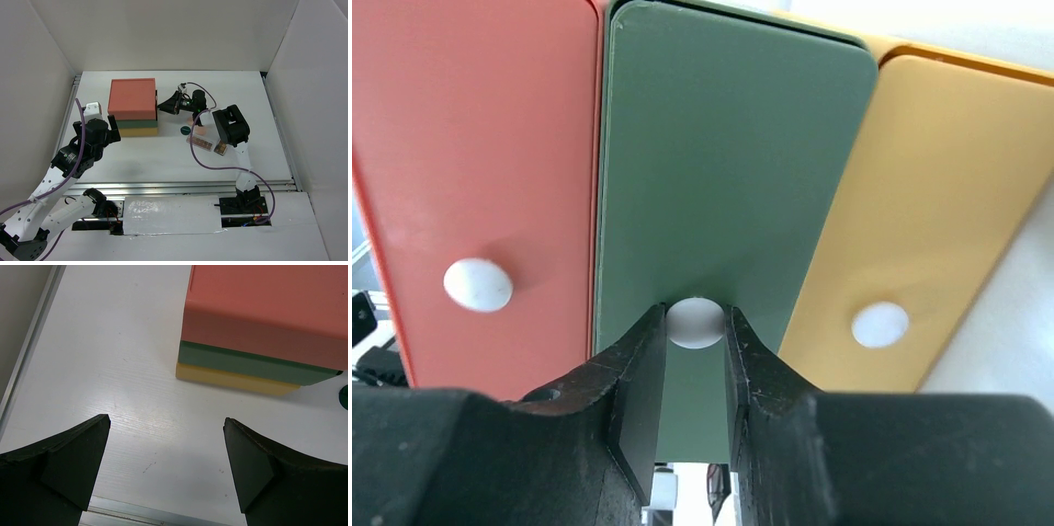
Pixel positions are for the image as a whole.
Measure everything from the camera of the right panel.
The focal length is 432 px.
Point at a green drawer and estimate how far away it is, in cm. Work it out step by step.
Location: (726, 164)
Opposite edges: (600, 174), (836, 186)
Span in pixels = sqrt((836 - 600)^2 + (186 - 174)^2) = 236 px
Physical span ≈ 6.8 cm
Depth = focal length * physical span / span in pixels = 432 * 6.8 / 236 = 12.4 cm
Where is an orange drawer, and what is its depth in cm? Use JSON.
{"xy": [472, 143], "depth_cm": 12.3}
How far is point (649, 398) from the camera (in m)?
0.10
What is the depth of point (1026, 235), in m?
0.15
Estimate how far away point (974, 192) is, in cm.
14.3
